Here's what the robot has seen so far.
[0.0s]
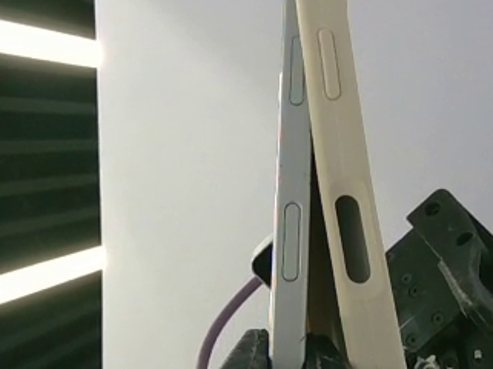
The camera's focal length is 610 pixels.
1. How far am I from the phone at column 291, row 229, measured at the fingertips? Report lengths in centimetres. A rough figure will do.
about 4cm
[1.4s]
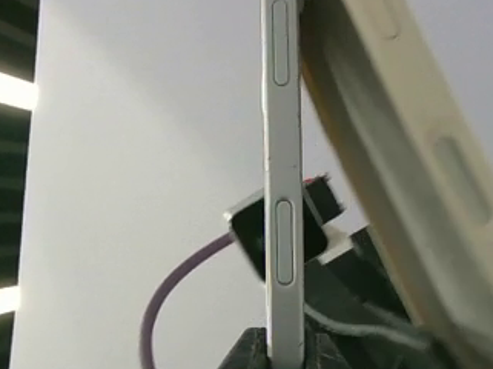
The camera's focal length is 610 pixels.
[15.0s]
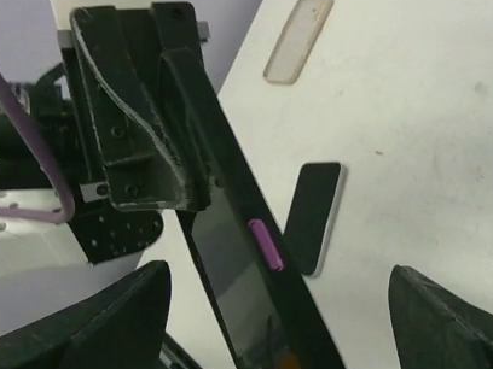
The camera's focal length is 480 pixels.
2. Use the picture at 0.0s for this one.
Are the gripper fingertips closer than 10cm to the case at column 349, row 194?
yep
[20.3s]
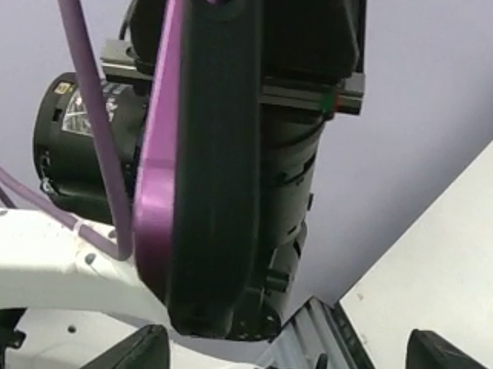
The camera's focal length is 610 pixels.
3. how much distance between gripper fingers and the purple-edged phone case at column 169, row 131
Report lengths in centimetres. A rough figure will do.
about 8cm
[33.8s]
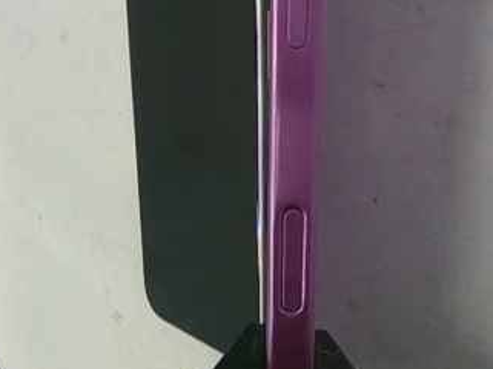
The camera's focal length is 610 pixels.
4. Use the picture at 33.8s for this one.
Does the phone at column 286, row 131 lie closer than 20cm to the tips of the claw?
yep
